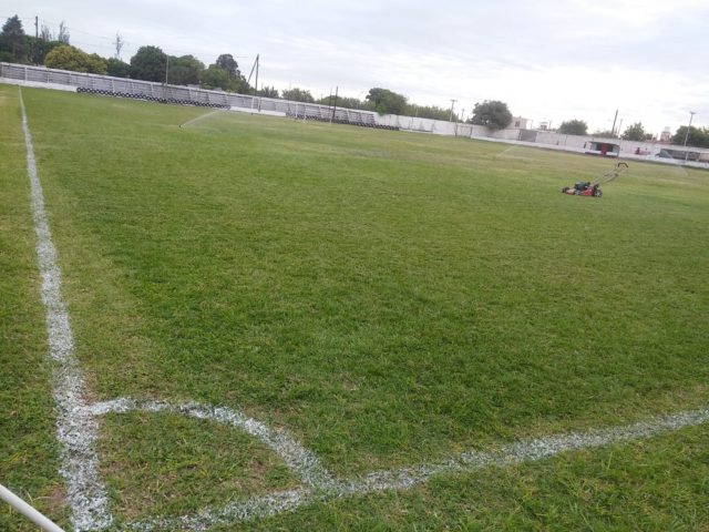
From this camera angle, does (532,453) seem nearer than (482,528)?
No

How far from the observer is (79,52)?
2522 inches

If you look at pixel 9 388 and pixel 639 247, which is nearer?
pixel 9 388

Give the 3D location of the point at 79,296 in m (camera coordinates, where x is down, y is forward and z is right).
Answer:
(0.24, 4.02, -2.15)

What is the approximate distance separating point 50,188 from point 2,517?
641cm

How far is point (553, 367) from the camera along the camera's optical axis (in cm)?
369

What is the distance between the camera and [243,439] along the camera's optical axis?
8.54 feet

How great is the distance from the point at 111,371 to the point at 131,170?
7185mm

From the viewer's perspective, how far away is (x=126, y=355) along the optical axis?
3.25 meters

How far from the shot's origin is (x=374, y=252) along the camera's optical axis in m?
6.07

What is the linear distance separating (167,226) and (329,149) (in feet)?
46.7

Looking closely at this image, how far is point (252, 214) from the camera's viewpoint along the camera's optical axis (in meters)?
7.13

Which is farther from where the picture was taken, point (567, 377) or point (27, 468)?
point (567, 377)

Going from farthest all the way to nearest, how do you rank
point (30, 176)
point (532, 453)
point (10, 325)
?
point (30, 176)
point (10, 325)
point (532, 453)

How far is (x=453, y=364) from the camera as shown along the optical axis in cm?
358

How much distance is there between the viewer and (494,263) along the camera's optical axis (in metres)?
6.18

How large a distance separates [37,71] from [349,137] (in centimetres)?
3439

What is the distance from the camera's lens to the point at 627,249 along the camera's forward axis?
7828 mm

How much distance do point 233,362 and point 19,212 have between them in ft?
14.3

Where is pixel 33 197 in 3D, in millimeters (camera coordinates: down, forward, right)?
(-891, 6738, -4193)

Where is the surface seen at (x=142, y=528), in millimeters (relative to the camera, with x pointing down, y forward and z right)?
(1032, 2029, -835)

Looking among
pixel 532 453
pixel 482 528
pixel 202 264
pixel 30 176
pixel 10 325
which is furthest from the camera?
pixel 30 176

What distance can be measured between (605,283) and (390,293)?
2756 mm
